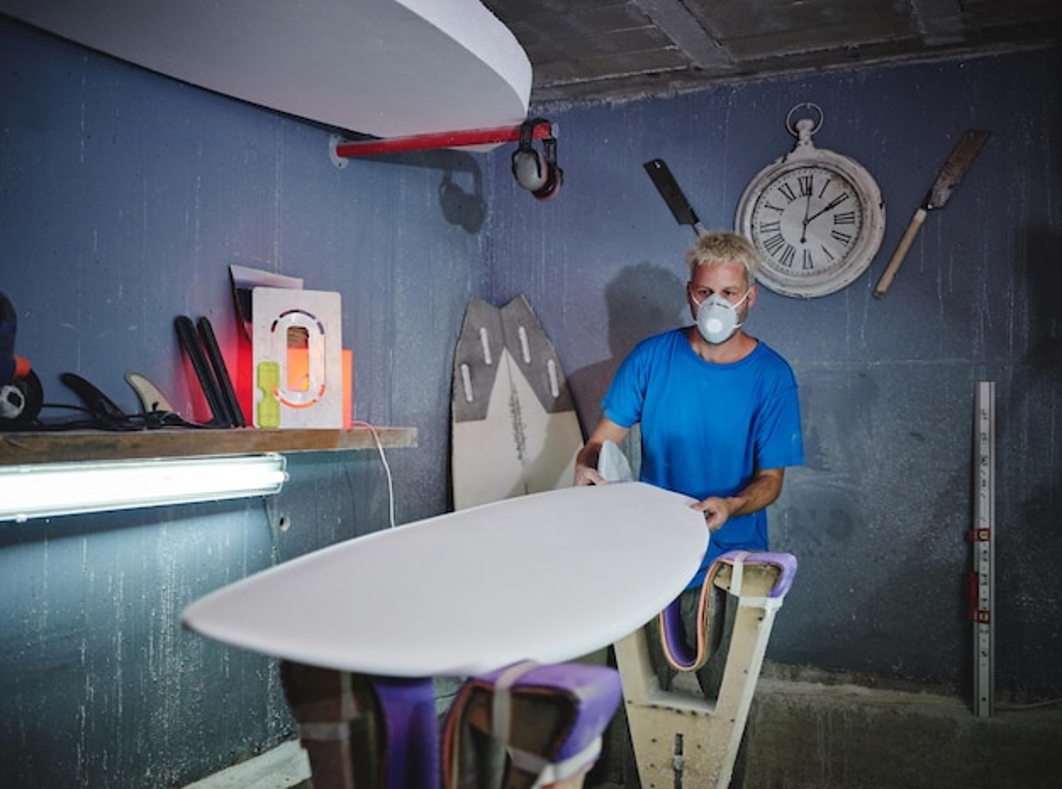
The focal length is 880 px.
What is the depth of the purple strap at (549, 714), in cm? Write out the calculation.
Opposite edges: (455, 701), (621, 701)
Actual size ≈ 17.8 cm
Apparent size = 621 − 455 = 166 px
Depth = focal length × actual size / apparent size = 880 × 17.8 / 166 = 94.4 cm
